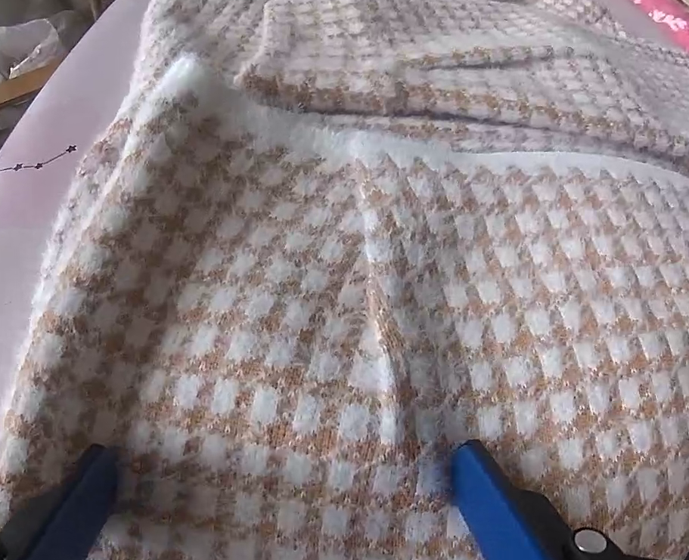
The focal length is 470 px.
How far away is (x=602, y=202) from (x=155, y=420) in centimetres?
16.7

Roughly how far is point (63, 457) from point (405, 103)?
178 millimetres

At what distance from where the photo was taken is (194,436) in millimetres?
112

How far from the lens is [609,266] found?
13.8 centimetres

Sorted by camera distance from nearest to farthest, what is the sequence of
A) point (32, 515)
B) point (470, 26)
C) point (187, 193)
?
point (32, 515), point (187, 193), point (470, 26)

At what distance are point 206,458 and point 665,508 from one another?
0.418ft

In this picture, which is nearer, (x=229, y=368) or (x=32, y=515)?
(x=32, y=515)

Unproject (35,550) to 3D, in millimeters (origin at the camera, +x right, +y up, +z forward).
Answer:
(-52, -46, 57)

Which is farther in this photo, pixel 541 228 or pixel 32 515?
pixel 541 228

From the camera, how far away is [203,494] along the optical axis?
0.10m

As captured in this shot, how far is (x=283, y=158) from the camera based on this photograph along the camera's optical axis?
6.46 inches

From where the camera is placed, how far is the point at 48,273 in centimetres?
14.0

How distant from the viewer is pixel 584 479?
0.10 meters

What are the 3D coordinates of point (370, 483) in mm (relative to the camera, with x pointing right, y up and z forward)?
(7, -50, 108)

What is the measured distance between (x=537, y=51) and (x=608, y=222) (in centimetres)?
10.9

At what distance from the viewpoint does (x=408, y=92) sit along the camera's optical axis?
0.18 metres

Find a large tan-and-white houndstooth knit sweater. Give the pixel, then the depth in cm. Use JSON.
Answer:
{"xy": [402, 268], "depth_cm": 14.1}

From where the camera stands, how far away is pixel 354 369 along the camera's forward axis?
0.12 meters
